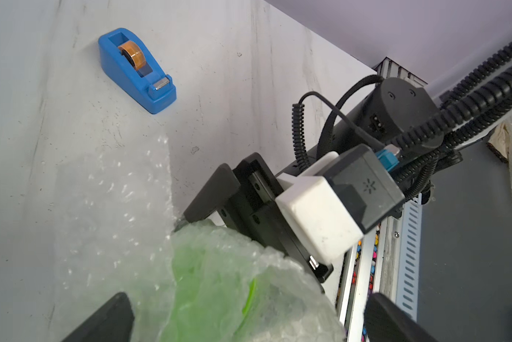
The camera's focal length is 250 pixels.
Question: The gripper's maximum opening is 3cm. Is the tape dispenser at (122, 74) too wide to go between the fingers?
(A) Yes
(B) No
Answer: (A)

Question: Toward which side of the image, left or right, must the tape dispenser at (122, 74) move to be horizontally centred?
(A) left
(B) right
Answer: (B)

